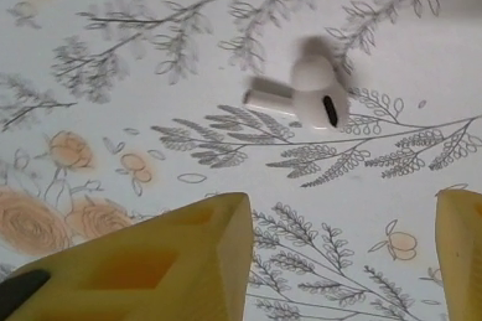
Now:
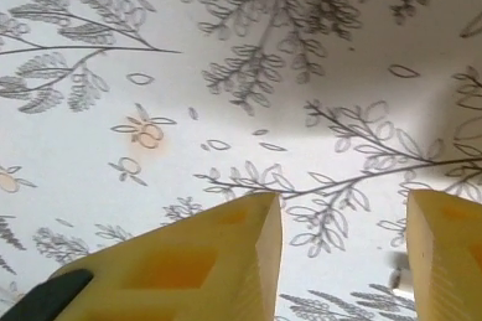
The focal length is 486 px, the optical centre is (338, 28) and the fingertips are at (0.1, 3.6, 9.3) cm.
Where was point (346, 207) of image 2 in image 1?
[193, 32]
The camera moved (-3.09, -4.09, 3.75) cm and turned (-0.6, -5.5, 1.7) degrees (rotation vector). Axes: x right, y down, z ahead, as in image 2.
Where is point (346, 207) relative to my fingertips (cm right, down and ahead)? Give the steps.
Same point in image 1: (193, 32)
Lens distortion: small
Corrected for the turn = (193, 32) rotated by (0.6, 5.5, -1.7) degrees = (243, 30)
Disparity in y = 30 - 207 = -177 px
Pixels from centre = 30 - 28 = 2 px
Depth = (focal length * move down - pixels from centre * move ahead) / disparity = (486 * (-4.09) - 2 * 3.75) / (-177) = (-1987.74 - 7.5) / (-177) = -1995.24 / (-177) = 11.3 cm
Right of the camera = (x - centre x) * depth / focal length = (346 - 338) * 11.3 / 486 = 0.2 cm
Down from the camera = (y - centre y) * depth / focal length = (207 - 28) * 11.3 / 486 = 4.2 cm
Offset = (right, down, depth) - fingertips = (0.2, 4.2, 11.3) - (0.1, 3.6, 9.3) = (0.1, 0.6, 2.0) cm
Between the fingers? no
